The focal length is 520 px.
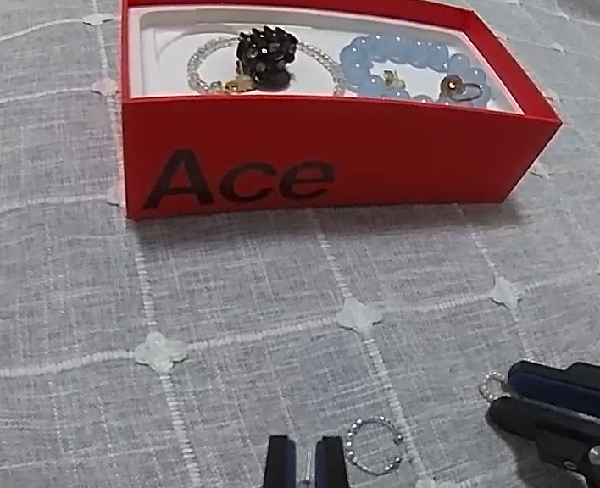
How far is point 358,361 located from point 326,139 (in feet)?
0.26

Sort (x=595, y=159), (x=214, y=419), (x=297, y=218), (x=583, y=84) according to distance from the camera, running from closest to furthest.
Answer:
(x=214, y=419) → (x=297, y=218) → (x=595, y=159) → (x=583, y=84)

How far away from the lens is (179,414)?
0.15 meters

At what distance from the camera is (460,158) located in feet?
0.69

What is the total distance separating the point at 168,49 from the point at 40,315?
11.6 cm

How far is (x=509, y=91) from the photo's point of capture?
0.23 m

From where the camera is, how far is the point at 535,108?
0.22 metres

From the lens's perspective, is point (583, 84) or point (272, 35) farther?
point (583, 84)

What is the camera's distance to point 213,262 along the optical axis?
0.19m

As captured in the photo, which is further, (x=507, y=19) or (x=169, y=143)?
(x=507, y=19)

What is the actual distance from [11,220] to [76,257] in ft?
0.11

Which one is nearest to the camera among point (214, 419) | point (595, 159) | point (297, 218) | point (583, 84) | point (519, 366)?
point (214, 419)

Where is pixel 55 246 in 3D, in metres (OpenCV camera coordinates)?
(-0.091, -0.001, 0.180)

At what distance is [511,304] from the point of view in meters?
0.21

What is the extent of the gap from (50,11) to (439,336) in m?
0.28

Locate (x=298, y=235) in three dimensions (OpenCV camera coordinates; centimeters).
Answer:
(-0.1, -0.3, 20.6)

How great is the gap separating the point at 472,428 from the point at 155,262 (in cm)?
13.0

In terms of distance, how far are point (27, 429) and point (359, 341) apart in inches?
4.60

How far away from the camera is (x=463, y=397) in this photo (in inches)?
6.99

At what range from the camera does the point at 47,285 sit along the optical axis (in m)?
0.17

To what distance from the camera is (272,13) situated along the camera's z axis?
22.5 centimetres

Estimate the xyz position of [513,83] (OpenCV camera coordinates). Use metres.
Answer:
(0.102, -0.081, 0.231)

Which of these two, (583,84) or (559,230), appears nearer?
(559,230)
